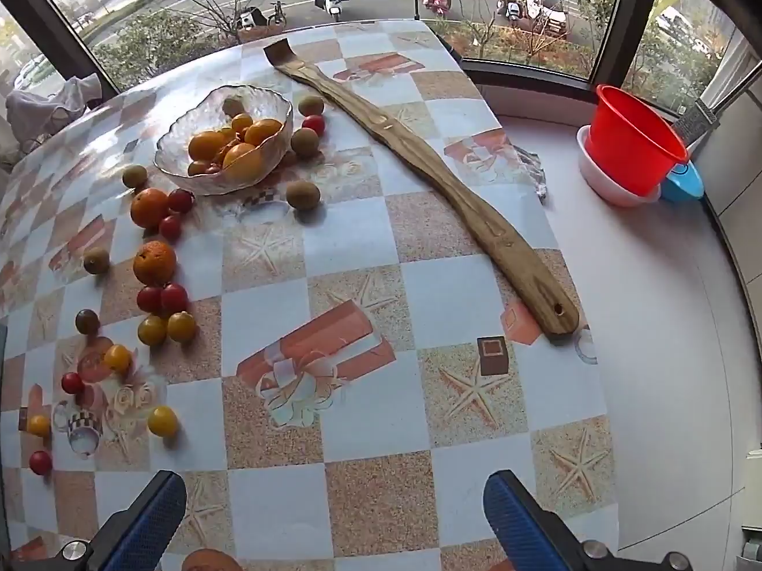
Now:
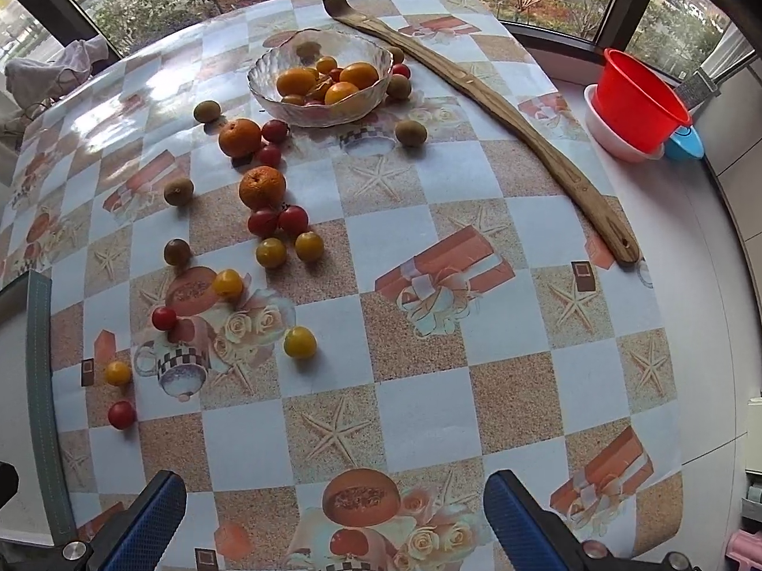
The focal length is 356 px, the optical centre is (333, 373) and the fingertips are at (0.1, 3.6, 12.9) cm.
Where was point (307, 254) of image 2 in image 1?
[178, 335]
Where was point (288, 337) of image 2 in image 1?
[151, 416]
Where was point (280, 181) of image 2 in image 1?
[167, 257]
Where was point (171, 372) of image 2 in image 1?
[76, 431]
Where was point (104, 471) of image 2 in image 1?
[30, 507]
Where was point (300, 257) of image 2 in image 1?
[172, 337]
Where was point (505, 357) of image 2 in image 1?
[370, 455]
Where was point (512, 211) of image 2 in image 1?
[406, 279]
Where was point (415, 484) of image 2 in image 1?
out of view
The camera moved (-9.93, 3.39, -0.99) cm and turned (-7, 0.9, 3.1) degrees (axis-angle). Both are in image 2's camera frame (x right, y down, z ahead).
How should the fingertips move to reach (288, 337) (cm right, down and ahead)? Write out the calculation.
Match in image 1: (151, 416)
Lens distortion: too large to triangulate
Depth by eye ≈ 23.3 cm
Right of the camera = (x - centre x) * depth / focal length = (288 - 333) * 23.3 / 356 = -2.9 cm
Down from the camera = (y - centre y) * depth / focal length = (337 - 373) * 23.3 / 356 = -2.4 cm
Offset = (right, down, depth) - fingertips = (-2.9, -2.4, 23.3) - (0.1, 3.6, 12.9) = (-3.0, -6.0, 10.4) cm
Between the fingers? no
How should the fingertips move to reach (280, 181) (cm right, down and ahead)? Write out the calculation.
Match in image 1: (167, 257)
Lens distortion: too large to triangulate
Depth by eye ≈ 23.9 cm
Right of the camera ≈ -4.0 cm
Down from the camera ≈ -14.5 cm
Offset = (right, down, depth) - fingertips = (-4.0, -14.5, 23.9) - (0.1, 3.6, 12.9) = (-4.1, -18.1, 11.0) cm
Between the fingers? no
